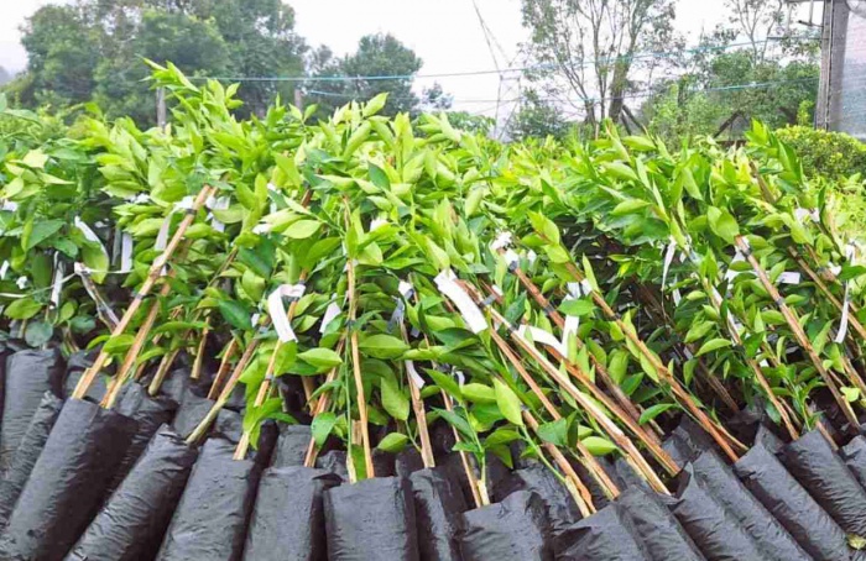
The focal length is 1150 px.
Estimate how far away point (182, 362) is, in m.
1.943
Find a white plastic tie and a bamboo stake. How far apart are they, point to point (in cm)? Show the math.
White plastic tie: pixel (460, 300), depth ~ 165.1 cm
Bamboo stake: pixel (141, 292), depth ~ 180.0 cm
Offset across the image ~ 49.8 cm
Depth offset = 180.0 - 165.1 = 14.9 cm
Total distance = sqrt(offset across the image**2 + depth offset**2) = sqrt(49.8**2 + 14.9**2) = 52.0 cm
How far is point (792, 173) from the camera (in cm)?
201.5
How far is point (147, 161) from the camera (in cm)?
203.6
